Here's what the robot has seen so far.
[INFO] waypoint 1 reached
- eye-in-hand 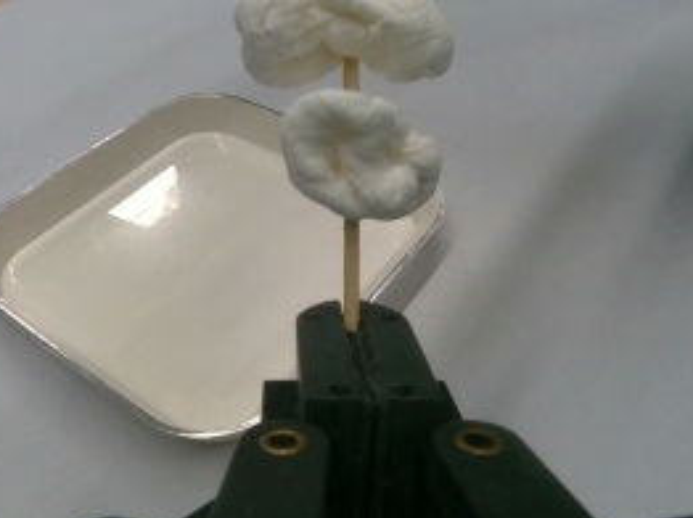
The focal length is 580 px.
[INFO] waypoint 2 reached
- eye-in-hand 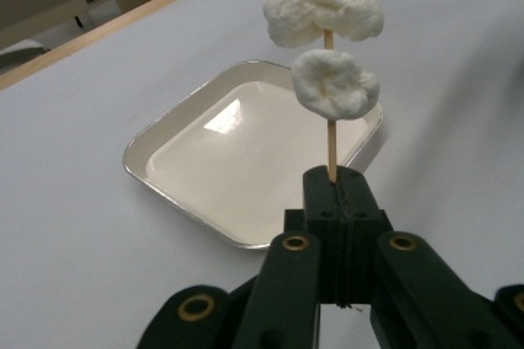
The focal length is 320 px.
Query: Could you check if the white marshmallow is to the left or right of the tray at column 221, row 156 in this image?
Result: Right
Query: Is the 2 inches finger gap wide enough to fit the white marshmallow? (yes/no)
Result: Yes
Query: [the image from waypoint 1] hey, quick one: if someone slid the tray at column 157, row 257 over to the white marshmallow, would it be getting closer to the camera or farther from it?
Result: Closer
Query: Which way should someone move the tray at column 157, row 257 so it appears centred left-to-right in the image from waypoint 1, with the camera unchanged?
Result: Right
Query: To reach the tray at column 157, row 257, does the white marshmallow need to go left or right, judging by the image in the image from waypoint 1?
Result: Left
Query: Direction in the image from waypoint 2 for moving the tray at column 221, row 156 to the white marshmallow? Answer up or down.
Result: Up
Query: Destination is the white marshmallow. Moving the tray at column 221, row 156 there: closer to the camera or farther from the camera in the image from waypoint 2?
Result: Closer
